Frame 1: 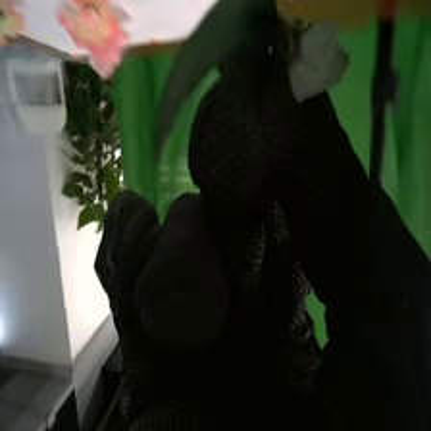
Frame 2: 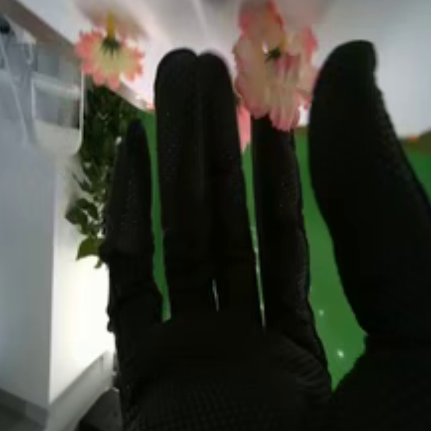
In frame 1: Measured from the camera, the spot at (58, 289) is 2.6 m away.
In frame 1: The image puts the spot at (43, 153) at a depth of 2.3 m.
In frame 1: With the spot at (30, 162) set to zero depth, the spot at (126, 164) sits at -1.0 m.
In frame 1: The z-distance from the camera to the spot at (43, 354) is 2.7 m.
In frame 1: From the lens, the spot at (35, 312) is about 2.6 m away.
